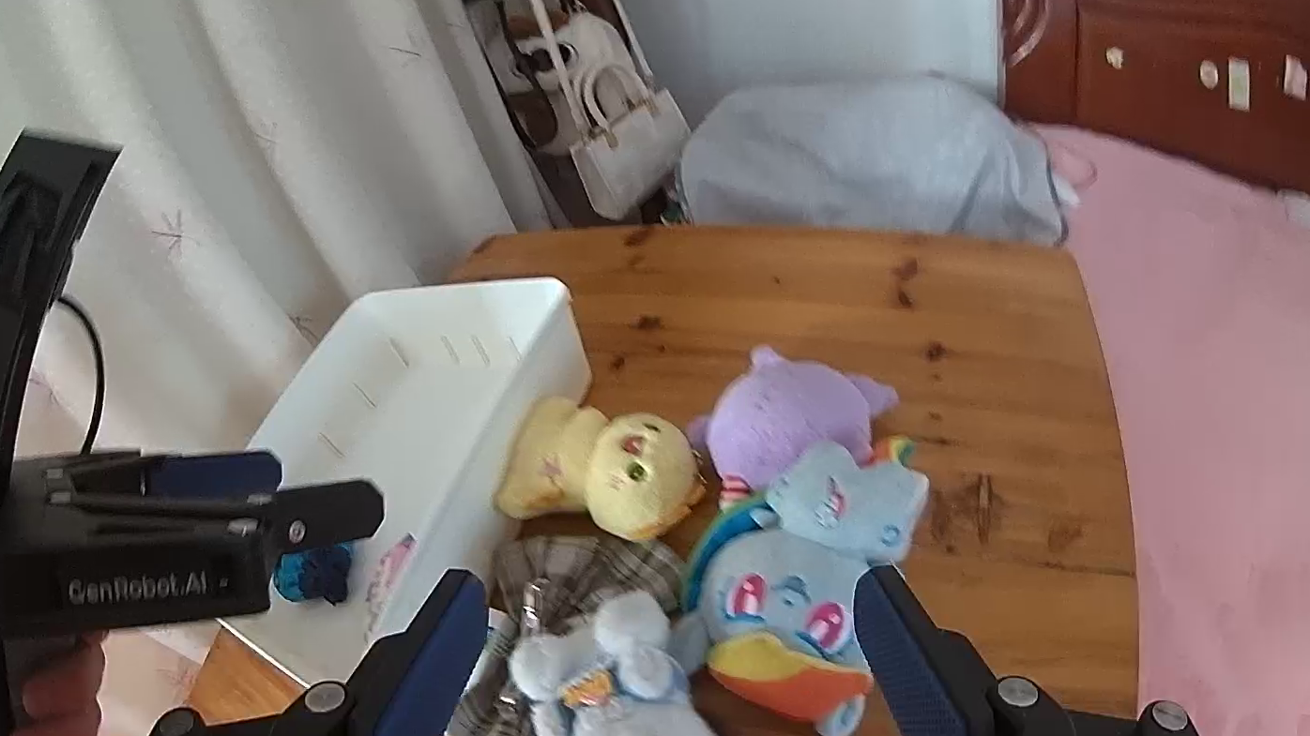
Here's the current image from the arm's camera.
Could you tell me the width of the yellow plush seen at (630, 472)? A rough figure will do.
The yellow plush seen at (630, 472) is roughly 59 millimetres across.
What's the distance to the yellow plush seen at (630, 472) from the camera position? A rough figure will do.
From the lens, the yellow plush seen at (630, 472) is about 315 millimetres away.
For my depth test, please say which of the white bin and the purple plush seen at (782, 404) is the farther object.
Seen from the camera, of the white bin and the purple plush seen at (782, 404) the further one is the white bin.
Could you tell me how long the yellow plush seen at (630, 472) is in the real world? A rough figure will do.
The length of the yellow plush seen at (630, 472) is about 115 millimetres.
